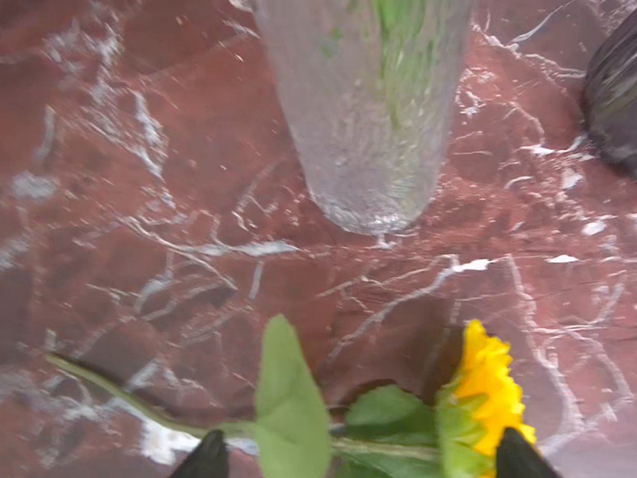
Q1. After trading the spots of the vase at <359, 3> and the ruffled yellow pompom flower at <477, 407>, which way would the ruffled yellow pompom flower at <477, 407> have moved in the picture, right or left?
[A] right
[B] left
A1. B

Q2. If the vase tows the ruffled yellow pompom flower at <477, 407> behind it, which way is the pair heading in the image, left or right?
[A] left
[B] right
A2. A

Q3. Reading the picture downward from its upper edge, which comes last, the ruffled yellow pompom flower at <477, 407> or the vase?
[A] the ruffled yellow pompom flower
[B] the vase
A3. A

